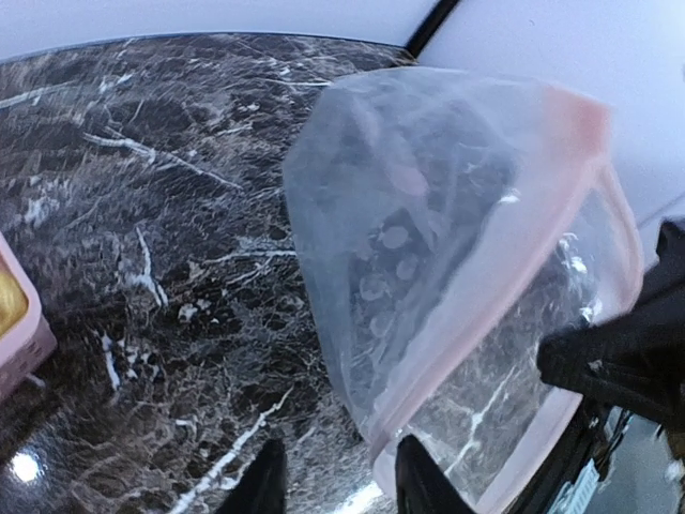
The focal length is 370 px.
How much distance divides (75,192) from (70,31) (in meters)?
0.271

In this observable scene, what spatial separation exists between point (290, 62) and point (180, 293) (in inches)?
14.95

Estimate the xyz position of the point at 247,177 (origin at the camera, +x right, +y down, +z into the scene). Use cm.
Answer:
(-8.3, -7.9, 34.6)

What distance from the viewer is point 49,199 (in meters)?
0.243

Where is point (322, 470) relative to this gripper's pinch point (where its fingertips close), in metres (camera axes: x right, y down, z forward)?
(-0.011, 0.106, 0.154)

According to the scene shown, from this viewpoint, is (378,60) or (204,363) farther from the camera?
(378,60)

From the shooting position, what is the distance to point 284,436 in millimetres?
248

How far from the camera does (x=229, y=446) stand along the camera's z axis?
228 mm

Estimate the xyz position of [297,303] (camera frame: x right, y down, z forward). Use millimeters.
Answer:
(-30, 37, 305)

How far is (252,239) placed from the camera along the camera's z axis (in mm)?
316

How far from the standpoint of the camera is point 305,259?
1.075 feet

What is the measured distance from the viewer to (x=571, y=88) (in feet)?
1.766

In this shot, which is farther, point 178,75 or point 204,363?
point 178,75

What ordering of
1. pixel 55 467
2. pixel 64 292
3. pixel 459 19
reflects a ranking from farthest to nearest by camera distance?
pixel 459 19
pixel 64 292
pixel 55 467

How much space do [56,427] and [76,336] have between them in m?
0.067

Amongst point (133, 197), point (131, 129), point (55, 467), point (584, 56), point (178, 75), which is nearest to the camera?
point (55, 467)

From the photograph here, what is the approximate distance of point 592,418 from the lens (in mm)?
414

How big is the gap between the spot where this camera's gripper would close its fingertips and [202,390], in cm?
17.9

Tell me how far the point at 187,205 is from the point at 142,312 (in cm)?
10.5

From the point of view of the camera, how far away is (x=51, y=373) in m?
0.193

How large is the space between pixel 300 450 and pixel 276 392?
4.8 centimetres

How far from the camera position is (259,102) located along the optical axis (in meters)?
0.406

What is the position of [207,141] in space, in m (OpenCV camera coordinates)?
(-0.127, -0.118, 0.344)

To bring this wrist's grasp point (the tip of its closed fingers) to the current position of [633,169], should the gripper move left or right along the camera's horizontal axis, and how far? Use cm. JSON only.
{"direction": "right", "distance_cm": 53.8}

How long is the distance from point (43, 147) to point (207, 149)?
0.167 metres

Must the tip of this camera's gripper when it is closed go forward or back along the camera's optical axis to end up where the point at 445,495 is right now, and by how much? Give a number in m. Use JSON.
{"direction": "back", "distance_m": 0.031}

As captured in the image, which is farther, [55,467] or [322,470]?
[322,470]
